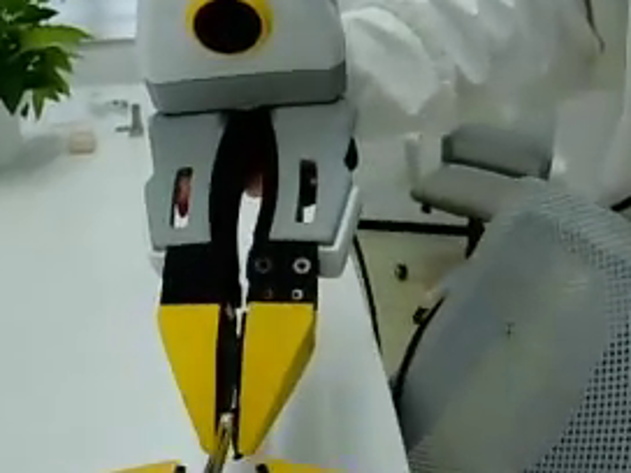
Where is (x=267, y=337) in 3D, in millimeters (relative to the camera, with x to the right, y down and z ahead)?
(-14, 30, 143)

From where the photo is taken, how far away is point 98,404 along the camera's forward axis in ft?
0.89

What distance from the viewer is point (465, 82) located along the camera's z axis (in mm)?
282

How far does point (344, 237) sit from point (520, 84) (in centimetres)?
21.8

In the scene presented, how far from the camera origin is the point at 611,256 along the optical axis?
21.7cm

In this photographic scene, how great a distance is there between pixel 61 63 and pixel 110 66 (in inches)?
63.04

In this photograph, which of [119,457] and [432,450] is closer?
[119,457]

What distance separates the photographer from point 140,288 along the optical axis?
404 mm

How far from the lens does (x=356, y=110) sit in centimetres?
18.7

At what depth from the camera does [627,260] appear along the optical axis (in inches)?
8.23

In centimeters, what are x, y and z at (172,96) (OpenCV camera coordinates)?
(-5.2, -5.3, 17.4)

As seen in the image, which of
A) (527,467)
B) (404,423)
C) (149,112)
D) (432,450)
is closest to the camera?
(527,467)

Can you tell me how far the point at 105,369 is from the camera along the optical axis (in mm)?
302

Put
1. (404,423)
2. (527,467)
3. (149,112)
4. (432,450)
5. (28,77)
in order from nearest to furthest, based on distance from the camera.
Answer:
(527,467) < (432,450) < (404,423) < (28,77) < (149,112)

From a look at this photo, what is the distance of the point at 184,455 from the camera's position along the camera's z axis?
0.25 m

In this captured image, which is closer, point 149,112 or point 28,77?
point 28,77

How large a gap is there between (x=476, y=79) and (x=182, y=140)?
0.20 meters

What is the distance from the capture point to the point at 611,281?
0.703ft

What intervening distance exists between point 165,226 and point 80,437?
167 mm

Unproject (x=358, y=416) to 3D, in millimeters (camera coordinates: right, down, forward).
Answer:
(30, 111, 292)

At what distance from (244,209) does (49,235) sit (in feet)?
0.76

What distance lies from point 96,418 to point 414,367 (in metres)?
0.21
